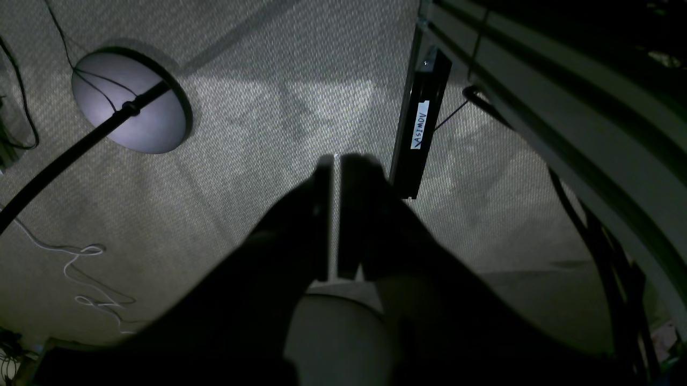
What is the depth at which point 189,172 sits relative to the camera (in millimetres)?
675

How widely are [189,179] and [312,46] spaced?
43.5cm

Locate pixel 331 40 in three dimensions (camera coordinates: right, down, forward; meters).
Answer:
(-0.029, -0.255, 0.477)

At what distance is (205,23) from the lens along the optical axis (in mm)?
472

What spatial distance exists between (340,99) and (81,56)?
47.3 cm

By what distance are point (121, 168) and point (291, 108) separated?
1.495 ft

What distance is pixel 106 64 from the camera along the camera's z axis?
1.655 ft

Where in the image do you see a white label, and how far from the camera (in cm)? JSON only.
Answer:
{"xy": [422, 123], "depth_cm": 56.0}

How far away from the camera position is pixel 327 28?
46.6 cm

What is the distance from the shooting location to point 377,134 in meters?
0.58

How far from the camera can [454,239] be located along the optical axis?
78.5cm

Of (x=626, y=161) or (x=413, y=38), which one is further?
(x=413, y=38)

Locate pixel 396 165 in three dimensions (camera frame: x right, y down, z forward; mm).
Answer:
(101, -65, 625)

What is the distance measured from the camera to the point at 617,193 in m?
0.13

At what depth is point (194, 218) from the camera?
0.78 meters

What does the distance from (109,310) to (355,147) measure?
1233mm

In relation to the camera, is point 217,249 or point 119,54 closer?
point 119,54

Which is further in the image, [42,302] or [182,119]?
[42,302]
